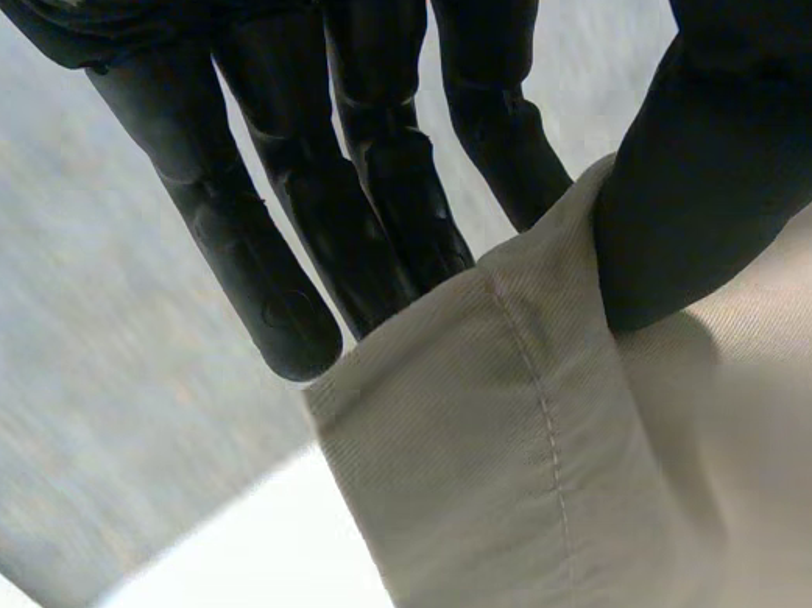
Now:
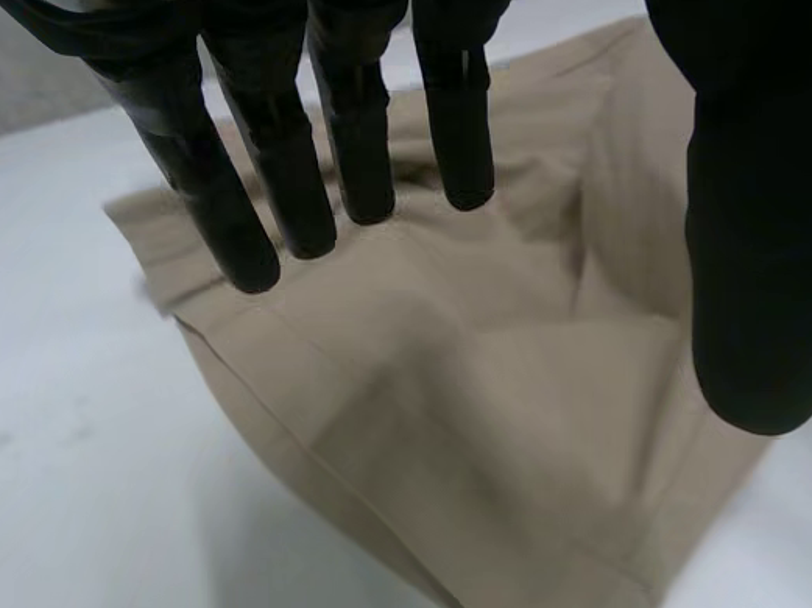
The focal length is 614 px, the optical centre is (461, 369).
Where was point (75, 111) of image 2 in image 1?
[294, 445]
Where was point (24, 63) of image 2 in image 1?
[251, 421]
